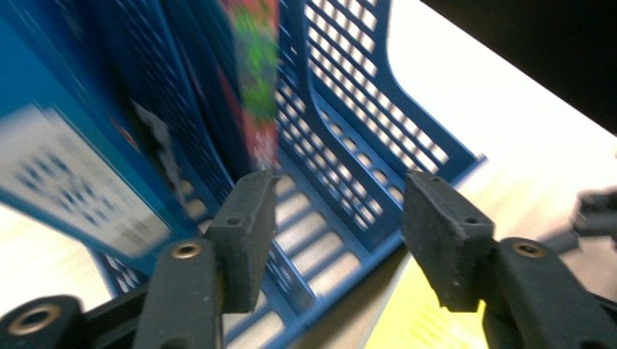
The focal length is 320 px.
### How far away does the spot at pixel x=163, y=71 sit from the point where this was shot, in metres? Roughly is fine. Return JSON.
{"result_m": 0.20}

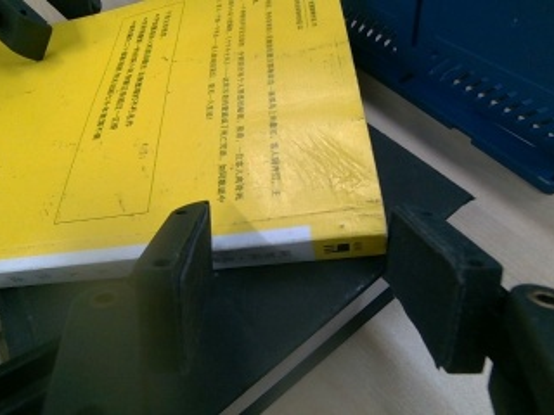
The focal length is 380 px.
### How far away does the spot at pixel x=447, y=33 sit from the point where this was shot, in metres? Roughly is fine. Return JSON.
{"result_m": 0.16}

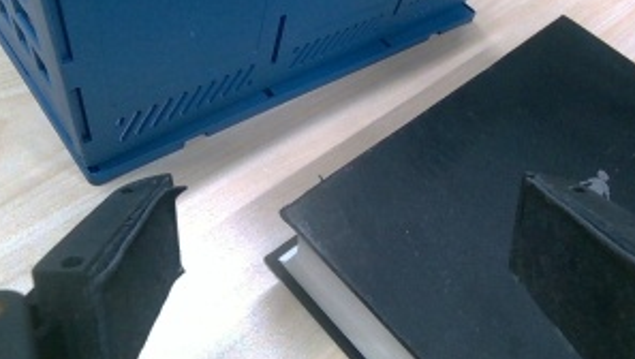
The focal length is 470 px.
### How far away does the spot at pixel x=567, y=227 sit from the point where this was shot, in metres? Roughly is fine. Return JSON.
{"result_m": 0.08}

